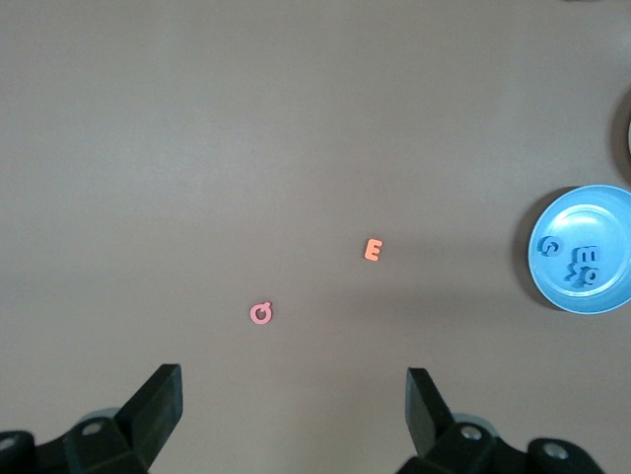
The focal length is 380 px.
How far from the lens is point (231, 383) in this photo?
62.3 cm

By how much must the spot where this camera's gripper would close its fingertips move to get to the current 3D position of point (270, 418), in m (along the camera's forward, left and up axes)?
(0.465, 0.069, -0.230)

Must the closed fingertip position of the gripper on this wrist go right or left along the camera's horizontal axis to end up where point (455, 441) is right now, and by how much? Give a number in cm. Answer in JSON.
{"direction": "right", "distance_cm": 4.7}

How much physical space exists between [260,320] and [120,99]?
399 mm

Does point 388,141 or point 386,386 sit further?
point 386,386

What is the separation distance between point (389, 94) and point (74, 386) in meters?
0.687

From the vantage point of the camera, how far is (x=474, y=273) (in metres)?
0.604

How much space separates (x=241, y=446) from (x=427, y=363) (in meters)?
0.339

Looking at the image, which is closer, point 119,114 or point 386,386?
point 119,114

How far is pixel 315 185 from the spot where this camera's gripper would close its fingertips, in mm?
449

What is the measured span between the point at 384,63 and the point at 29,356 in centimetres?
72.8

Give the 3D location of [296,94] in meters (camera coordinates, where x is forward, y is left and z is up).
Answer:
(0.573, 0.034, 0.220)

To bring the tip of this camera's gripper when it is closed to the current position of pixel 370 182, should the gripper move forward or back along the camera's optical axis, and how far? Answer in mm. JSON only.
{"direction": "forward", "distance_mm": 424}

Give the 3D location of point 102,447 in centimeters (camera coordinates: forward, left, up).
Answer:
(9.7, 5.5, -5.3)

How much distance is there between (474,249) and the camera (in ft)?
1.970

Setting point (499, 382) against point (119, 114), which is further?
point (499, 382)

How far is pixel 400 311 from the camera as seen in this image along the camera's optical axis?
24.04 inches

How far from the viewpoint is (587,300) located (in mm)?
596

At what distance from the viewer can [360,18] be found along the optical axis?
1.845 ft

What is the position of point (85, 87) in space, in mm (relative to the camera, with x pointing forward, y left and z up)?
(570, 352, 231)

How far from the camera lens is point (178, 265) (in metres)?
0.601

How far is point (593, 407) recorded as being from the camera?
2.068ft

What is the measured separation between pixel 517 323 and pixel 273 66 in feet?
1.819

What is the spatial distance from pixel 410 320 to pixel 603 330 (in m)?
0.317

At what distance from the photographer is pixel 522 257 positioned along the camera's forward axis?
0.602 metres
